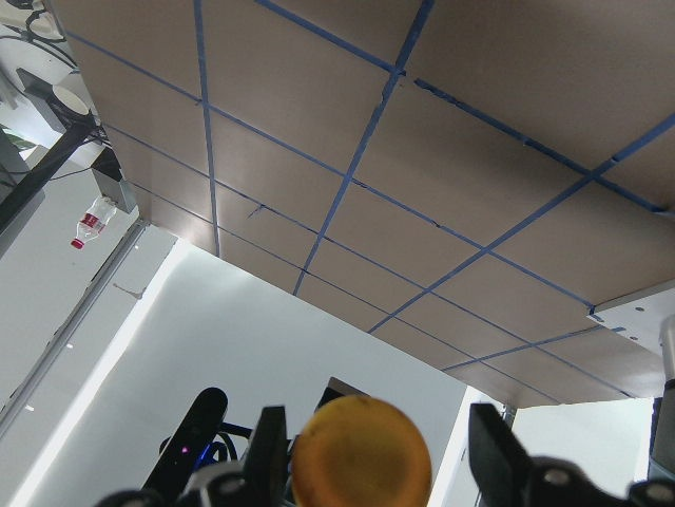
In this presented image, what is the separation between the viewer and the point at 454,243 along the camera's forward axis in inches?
30.65

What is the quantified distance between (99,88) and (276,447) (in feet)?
2.835

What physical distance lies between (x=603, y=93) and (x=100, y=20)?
2.068ft

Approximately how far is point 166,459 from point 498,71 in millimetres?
432

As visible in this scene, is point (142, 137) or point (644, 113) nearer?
point (644, 113)

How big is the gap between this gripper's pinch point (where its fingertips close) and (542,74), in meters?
0.405

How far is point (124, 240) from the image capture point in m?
1.349

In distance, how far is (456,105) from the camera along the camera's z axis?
528mm

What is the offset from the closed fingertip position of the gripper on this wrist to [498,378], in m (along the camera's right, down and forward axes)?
(0.398, 0.265, 1.106)

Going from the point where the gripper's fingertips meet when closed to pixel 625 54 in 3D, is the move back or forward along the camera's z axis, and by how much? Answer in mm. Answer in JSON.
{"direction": "forward", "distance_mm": 241}

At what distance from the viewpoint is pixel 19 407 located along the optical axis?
1.268 metres

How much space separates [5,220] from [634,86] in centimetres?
117.9

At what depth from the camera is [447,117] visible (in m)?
0.549

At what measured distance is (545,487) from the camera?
0.105 metres

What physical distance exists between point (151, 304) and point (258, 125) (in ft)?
5.876

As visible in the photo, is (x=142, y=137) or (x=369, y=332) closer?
(x=142, y=137)

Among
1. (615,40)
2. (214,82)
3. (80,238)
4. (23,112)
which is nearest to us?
(615,40)

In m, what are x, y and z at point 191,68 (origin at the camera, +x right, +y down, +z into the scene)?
(-0.203, -0.254, 0.672)

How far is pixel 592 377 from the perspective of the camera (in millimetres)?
1008

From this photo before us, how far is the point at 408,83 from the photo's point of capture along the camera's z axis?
1.739ft

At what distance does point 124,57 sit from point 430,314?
0.759 metres

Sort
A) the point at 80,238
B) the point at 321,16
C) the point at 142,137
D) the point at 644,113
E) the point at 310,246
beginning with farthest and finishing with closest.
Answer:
the point at 80,238
the point at 310,246
the point at 142,137
the point at 321,16
the point at 644,113

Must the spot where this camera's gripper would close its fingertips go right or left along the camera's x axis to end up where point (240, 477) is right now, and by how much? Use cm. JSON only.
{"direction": "left", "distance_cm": 3.4}

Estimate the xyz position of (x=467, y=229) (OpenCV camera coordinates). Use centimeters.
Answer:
(19.0, -3.5, 72.7)

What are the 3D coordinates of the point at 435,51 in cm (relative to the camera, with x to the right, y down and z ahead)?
(9.3, -19.7, 47.9)

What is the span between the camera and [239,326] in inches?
90.32

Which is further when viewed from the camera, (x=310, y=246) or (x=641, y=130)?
(x=310, y=246)
